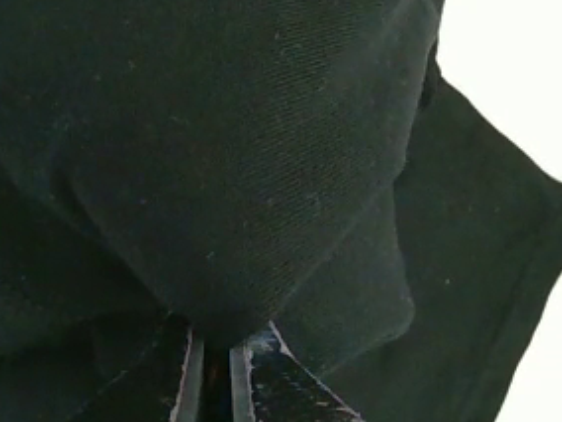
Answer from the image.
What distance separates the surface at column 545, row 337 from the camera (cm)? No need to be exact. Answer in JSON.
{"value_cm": 42}
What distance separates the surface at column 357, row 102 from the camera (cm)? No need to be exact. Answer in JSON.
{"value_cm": 14}
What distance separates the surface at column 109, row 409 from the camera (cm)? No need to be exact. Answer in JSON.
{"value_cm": 9}
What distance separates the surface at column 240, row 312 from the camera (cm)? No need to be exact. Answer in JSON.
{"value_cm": 13}
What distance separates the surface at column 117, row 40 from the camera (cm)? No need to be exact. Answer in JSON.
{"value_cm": 14}
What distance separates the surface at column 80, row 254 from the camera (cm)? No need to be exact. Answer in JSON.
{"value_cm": 15}
